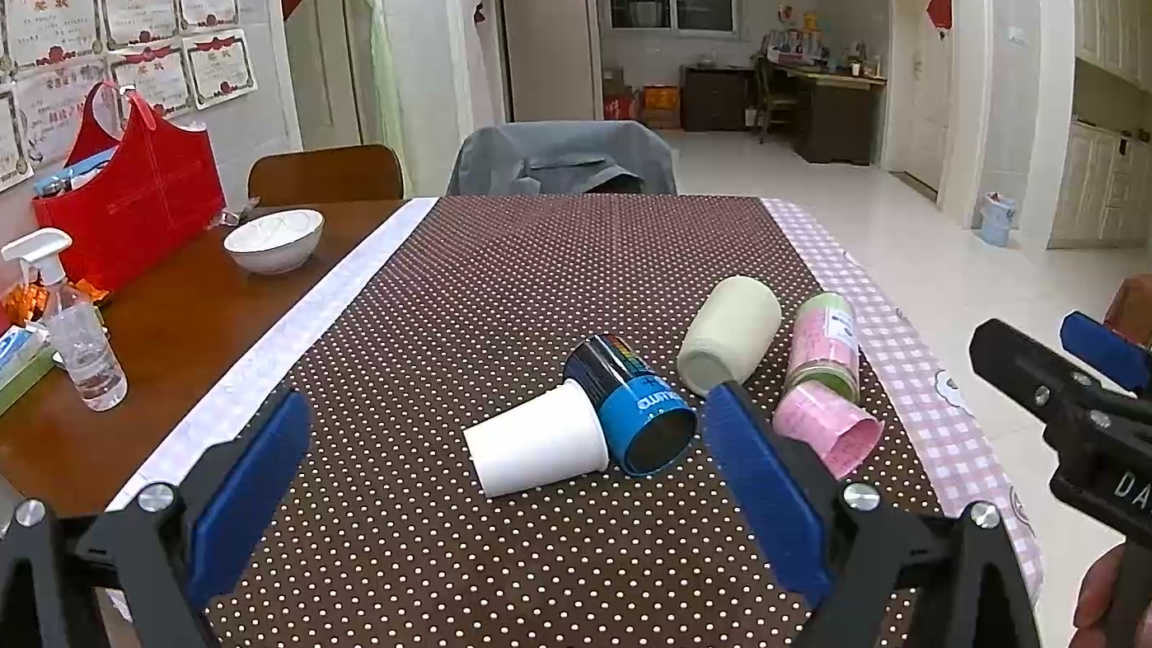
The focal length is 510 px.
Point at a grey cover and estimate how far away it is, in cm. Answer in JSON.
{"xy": [568, 160], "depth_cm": 114.9}
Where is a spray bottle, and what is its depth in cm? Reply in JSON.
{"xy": [77, 334], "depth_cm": 41.1}
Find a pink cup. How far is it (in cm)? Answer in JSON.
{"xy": [827, 430], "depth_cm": 29.2}
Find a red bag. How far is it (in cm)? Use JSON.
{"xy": [131, 201], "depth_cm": 75.4}
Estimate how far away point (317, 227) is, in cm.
75.5
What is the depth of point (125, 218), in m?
0.74
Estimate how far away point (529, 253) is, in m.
0.72
